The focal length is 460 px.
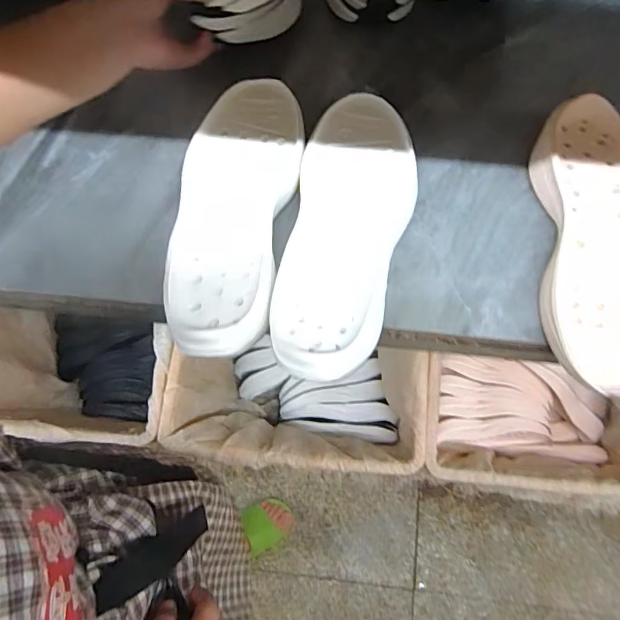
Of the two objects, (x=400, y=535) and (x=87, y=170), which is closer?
(x=87, y=170)

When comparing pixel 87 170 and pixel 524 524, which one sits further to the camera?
pixel 524 524

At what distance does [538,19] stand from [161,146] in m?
0.45

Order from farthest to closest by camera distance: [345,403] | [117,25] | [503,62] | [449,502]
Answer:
[449,502] → [345,403] → [503,62] → [117,25]

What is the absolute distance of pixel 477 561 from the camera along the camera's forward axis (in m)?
1.14

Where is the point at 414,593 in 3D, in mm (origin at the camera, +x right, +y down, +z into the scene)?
(263, 710, 1117)

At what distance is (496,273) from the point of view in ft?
1.32

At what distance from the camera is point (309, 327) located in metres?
0.36

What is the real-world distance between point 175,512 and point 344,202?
0.39m

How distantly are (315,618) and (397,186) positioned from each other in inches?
44.36

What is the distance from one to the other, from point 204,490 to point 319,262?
0.38 m

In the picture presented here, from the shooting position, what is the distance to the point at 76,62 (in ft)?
1.27

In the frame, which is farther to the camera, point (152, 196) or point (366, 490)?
point (366, 490)

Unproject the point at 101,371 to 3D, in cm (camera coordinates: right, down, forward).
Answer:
(-50.8, 15.2, 116.1)

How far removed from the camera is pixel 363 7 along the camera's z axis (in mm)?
502

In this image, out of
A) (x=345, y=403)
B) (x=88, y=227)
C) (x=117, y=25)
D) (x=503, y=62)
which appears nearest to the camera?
(x=117, y=25)

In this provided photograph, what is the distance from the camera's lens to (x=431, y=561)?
1.15 m

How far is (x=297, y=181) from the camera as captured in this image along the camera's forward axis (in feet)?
1.44

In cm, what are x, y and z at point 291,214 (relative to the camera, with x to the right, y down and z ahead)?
(-1.7, -9.0, 43.8)

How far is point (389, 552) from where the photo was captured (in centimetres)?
116.7

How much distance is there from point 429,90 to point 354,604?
115.5cm

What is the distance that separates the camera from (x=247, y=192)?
434 mm

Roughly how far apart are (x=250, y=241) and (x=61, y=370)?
3.351 feet
